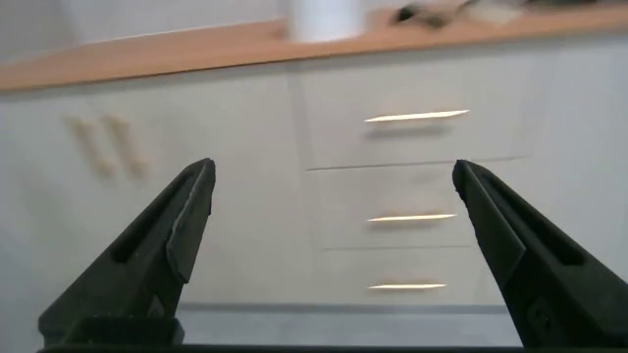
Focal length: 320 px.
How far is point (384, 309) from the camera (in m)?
0.969
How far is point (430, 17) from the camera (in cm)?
53.8
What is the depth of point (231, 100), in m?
0.597
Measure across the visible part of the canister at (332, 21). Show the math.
Physical size ≈ 13.5 cm
Edge pixels: (288, 21), (365, 21)
Size in the image = 365 − 288 = 77 px
